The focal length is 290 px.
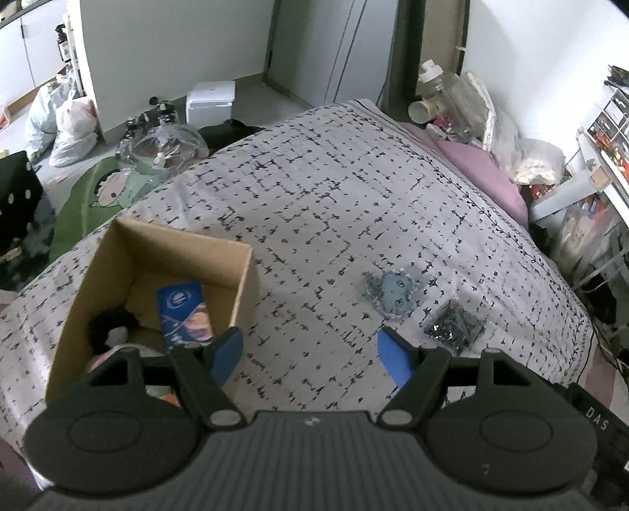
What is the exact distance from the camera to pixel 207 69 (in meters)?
1.09

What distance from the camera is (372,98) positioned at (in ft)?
3.46

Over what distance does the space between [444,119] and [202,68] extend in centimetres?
108.4

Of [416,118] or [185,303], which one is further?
[416,118]

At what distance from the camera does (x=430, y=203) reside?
443 mm

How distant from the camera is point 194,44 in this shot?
3.046ft

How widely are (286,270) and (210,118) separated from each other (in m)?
1.00

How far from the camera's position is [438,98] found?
2.043 feet

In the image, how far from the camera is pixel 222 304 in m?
0.31

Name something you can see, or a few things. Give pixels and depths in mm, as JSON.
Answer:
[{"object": "open cardboard box", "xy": [114, 275], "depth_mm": 256}, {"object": "blue printed packet", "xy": [185, 315], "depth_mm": 270}, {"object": "small blue plush toy", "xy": [391, 293], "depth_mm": 340}, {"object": "patterned bedspread", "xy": [315, 204], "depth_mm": 407}]

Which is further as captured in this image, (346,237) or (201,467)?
(346,237)

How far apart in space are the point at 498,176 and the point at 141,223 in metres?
0.66

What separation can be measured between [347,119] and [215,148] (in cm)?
70.5

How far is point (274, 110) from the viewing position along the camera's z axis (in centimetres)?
127.1

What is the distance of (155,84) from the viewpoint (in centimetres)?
95.6

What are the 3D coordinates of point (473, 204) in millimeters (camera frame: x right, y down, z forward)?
(295, -106, 466)

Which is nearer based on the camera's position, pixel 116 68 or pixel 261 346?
pixel 261 346

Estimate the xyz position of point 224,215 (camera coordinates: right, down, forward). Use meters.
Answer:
(-0.112, -0.061, 0.364)
